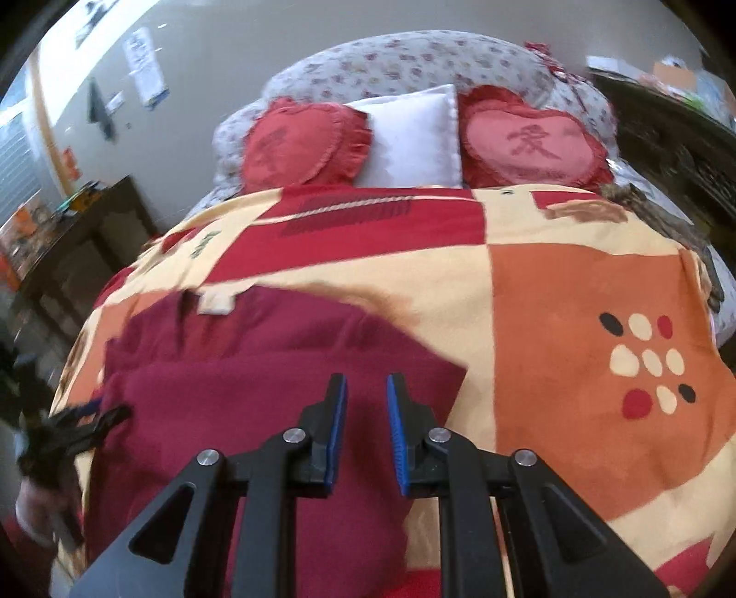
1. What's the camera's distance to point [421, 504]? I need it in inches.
About 5.7 inches
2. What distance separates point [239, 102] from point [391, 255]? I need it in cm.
About 119.5 centimeters
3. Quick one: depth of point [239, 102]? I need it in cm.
About 88.0 centimeters
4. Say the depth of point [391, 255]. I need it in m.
About 0.251 meters
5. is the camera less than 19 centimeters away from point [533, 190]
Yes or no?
No
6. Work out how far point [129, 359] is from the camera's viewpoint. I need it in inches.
About 10.4 inches
